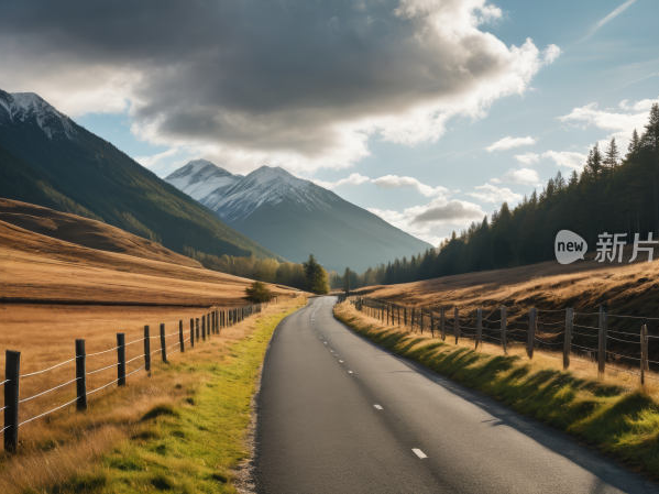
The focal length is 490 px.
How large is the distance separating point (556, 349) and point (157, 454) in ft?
74.5

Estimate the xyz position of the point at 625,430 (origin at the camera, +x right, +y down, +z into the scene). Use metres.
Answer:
(5.57, 3.46, 8.85)

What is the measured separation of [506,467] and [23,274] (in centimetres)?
8528

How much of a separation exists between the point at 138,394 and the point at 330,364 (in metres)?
9.18

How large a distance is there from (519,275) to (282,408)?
63150mm

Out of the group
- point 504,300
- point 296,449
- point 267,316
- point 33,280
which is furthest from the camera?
point 33,280

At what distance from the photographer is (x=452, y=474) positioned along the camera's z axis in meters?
7.34

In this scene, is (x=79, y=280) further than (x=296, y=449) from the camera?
Yes

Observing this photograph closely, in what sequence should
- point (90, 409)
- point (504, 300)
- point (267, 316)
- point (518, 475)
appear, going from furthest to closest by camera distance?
point (267, 316)
point (504, 300)
point (90, 409)
point (518, 475)

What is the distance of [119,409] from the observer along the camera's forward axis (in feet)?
35.9

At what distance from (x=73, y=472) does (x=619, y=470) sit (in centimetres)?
809

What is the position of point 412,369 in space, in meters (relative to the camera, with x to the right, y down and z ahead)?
(3.26, 4.79, 18.94)

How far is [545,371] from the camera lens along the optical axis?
13.8m

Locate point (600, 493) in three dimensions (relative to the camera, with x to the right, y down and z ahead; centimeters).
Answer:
(373, 339, 649)

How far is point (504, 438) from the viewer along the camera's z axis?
9.26 meters

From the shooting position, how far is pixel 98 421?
10226 millimetres

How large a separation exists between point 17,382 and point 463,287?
215 feet

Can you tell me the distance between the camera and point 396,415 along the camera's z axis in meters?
11.3

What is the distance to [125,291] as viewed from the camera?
7737 cm

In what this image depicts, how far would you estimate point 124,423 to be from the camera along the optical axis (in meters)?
10.0

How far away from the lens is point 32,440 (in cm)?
912

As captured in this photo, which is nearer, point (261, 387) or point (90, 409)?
point (90, 409)

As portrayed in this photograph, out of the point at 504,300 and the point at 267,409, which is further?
the point at 504,300
